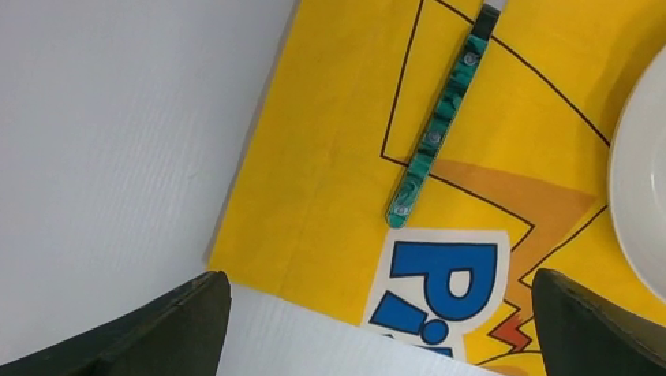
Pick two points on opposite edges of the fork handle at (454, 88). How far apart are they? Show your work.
Actual size ≈ 13.3 cm
Endpoints: (391, 226), (492, 7)
Size in the image = √((492 − 391)² + (226 − 7)²) = 241 px
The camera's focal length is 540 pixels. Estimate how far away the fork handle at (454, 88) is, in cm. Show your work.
Distance from the camera = focal length × actual size ÷ size in the image = 540 × 13.3 ÷ 241 = 29.8 cm
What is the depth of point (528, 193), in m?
0.32
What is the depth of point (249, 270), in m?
0.32
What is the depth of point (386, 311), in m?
0.33
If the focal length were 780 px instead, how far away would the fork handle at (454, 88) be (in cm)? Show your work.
Distance from the camera = focal length × actual size ÷ size in the image = 780 × 13.3 ÷ 241 = 43.0 cm
